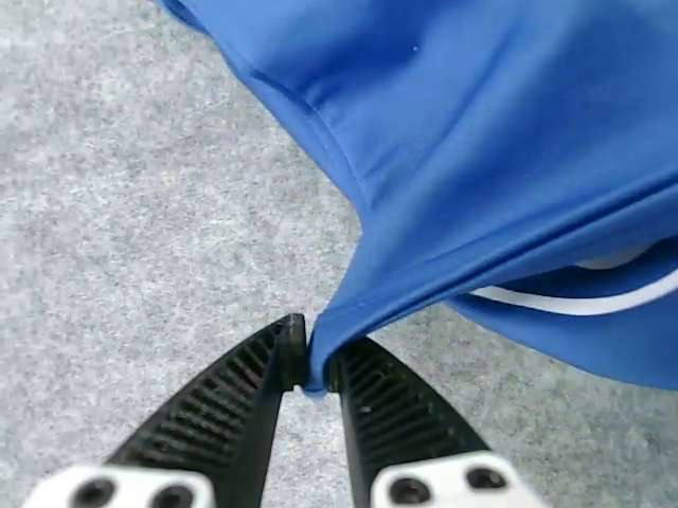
Is the surface at (239, 180) more than 9 inches from where the picture was taken?

nope

How far from the camera would you say the surface at (93, 325) is (inches)? Leave out the unit.

7.7

In this picture, how far from the camera is the surface at (645, 437) (inches)? Leave out the unit.

6.6

Give me the depth of the surface at (343, 360). [inches] Leave out the unit.

4.5

Give me the depth of the surface at (43, 379). [inches] Leave out the unit.

8.1

I'd like the distance from the camera to the surface at (110, 276). [inches] Leave out the unit.

7.5

What's the distance from my viewpoint to the surface at (18, 165) (inches)? Leave out the unit.

7.6

Based on this photo, what's the distance between the surface at (645, 437) and the surface at (239, 180) (inches)? Leave out the unit.

6.7

